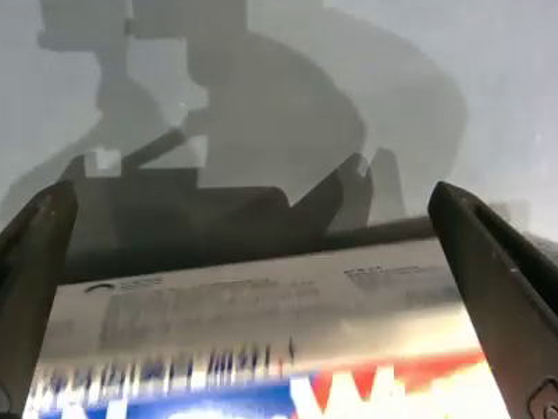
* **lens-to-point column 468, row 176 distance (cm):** 17.3
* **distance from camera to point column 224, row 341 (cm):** 11.5
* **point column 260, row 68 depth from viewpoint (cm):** 15.3
